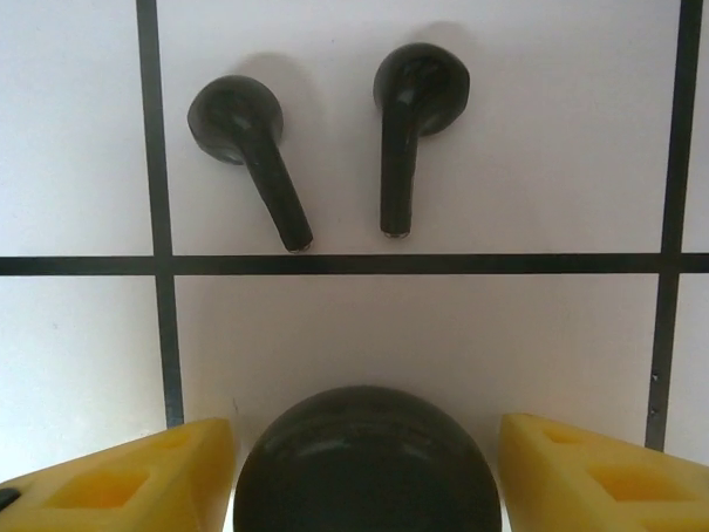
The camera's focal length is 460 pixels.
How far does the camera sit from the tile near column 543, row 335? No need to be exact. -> Its depth is about 0.09m.
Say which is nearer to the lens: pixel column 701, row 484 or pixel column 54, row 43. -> Looks like pixel column 701, row 484.
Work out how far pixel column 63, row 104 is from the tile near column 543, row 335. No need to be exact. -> I'd say 0.10m.
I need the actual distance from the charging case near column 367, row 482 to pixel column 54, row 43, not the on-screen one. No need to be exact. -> approx 0.10m
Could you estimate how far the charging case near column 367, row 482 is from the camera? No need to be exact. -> Maybe 0.08m.
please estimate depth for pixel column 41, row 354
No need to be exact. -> Estimated at 0.10m.
